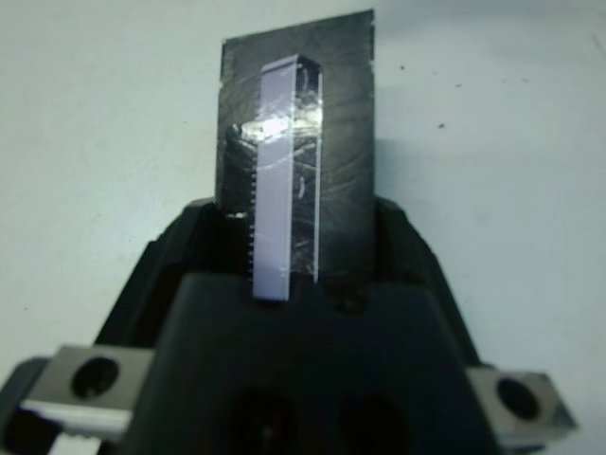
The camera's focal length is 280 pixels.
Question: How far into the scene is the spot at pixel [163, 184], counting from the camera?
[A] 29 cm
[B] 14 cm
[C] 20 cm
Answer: B

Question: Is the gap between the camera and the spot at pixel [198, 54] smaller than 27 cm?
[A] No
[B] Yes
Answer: B

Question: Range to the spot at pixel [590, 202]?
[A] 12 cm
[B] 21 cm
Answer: A

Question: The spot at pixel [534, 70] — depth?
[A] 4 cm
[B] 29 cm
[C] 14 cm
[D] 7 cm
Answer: C

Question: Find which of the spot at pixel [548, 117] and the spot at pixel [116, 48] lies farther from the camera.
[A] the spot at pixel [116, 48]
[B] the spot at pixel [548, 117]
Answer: A

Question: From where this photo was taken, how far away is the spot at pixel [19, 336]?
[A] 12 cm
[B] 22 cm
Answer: A

